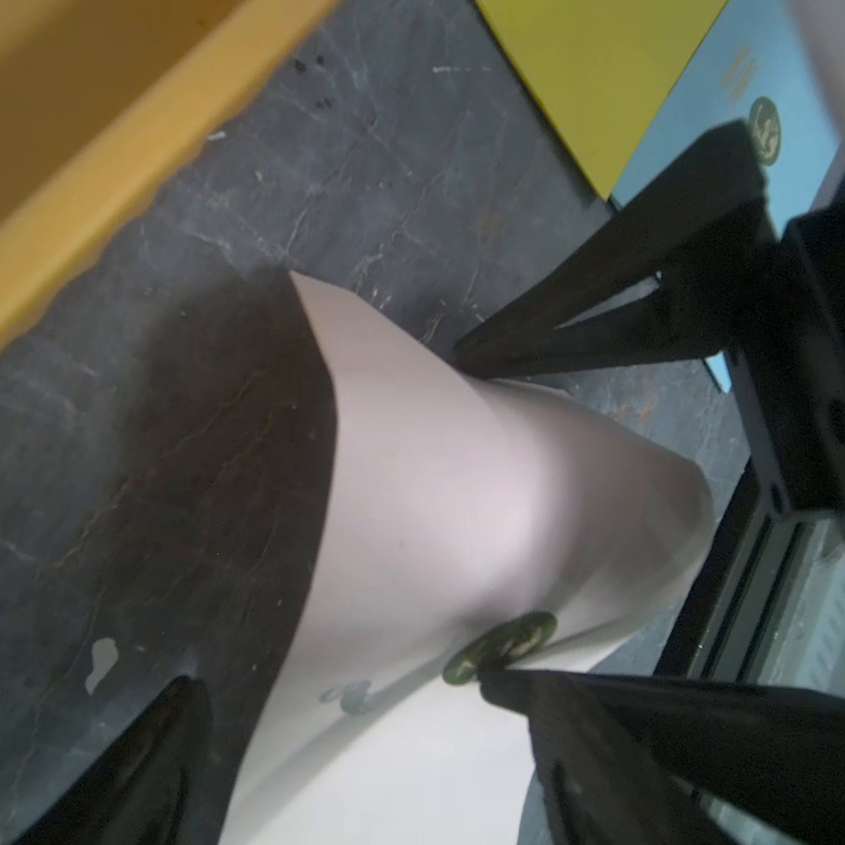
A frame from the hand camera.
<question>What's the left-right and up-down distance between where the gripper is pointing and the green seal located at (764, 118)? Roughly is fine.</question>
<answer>19 centimetres right, then 11 centimetres up</answer>
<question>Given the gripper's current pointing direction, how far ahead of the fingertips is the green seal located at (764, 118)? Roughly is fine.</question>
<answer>21 centimetres</answer>
